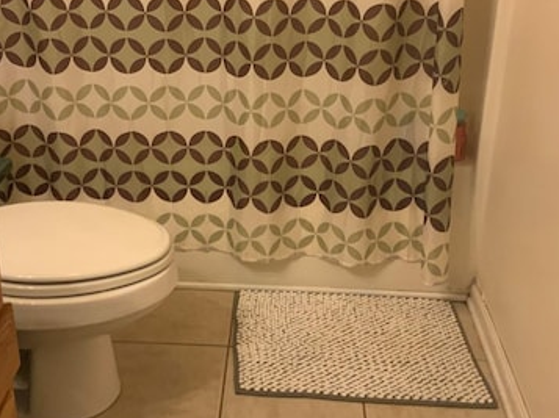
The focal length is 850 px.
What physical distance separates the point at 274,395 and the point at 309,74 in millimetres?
778

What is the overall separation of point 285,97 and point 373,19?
0.29 m

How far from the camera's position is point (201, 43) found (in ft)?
6.74

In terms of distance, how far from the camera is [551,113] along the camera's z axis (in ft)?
5.64

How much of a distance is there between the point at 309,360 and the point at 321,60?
0.75m

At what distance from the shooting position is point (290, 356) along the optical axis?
2.16m

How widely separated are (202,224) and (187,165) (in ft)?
0.59

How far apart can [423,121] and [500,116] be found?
19cm

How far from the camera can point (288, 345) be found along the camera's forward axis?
220 cm

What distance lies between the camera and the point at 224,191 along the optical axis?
7.37 ft

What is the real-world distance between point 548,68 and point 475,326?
0.82 m

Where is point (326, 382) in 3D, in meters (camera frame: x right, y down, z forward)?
(0.11, 0.41, 2.07)

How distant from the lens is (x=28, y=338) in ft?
5.71

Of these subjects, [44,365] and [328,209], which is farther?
[328,209]

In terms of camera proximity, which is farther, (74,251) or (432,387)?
(432,387)

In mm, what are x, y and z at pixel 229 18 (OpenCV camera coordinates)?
(-121, -461, 2026)

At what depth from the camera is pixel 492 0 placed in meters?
2.11

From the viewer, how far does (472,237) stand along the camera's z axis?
2.34 m

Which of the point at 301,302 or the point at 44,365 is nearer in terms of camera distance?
the point at 44,365

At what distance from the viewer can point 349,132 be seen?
2160mm

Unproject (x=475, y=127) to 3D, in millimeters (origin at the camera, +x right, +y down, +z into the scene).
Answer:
(519, -217, 2275)
